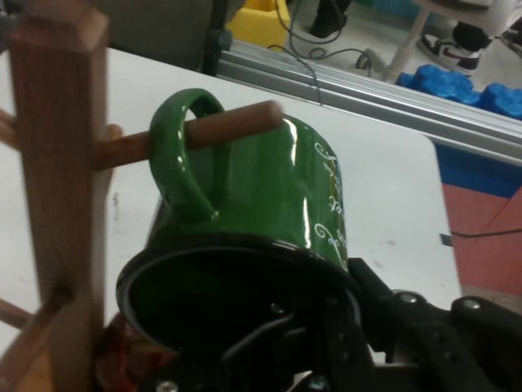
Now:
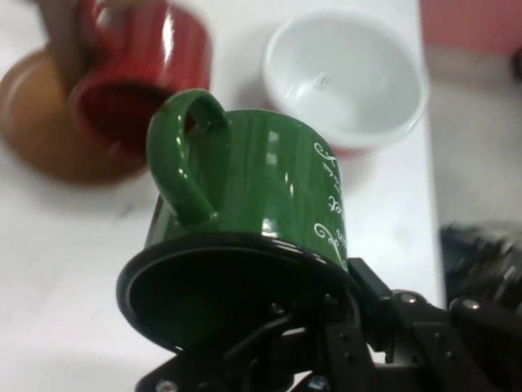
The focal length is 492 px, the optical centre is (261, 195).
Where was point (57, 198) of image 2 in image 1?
out of view
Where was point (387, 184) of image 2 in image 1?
out of view
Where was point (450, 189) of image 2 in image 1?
out of view
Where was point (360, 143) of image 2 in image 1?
out of view
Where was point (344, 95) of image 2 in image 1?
out of view
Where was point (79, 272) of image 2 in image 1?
out of view
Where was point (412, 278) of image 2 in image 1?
out of view
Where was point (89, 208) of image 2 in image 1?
out of view
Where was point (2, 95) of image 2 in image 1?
out of view
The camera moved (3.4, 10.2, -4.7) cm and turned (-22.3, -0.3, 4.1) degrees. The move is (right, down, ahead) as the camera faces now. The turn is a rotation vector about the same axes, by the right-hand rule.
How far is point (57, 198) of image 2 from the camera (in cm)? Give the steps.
Same point in image 1: out of view, so can't triangulate
Estimated depth: about 40.9 cm
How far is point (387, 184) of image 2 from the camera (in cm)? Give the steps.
Same point in image 1: out of view, so can't triangulate
Estimated depth: about 48.1 cm
